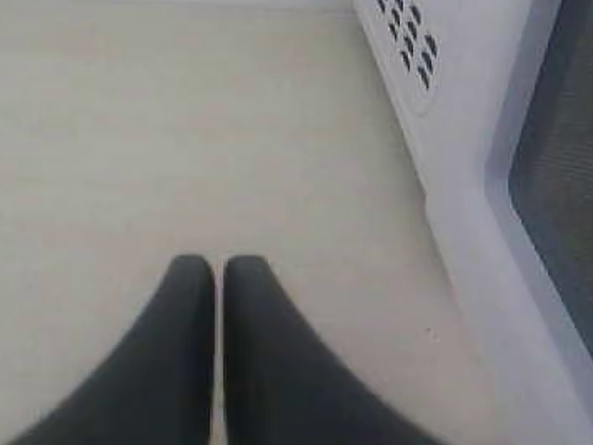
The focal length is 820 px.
How far off is the vent grille @ (x=403, y=14) from whoever took this picture?
a: 52 cm
b: 115 cm
a
Report the depth value at the point at (x=357, y=29).
a: 14 cm
b: 31 cm
c: 68 cm
c
how much further is the point at (x=403, y=45) than the point at (x=532, y=34) from the cam
a: 24 cm
b: 17 cm
b
How far away from the viewer does the point at (x=295, y=390) sit?
a: 8 cm
b: 78 cm
c: 36 cm
d: 17 cm
a
Is the point at (x=328, y=365) nearer the camera than the point at (x=59, y=215), or is it the reverse?
a: the point at (x=328, y=365)
b: the point at (x=59, y=215)
a
Is the point at (x=244, y=144) less than 120 cm from the camera?
a: No
b: Yes
b
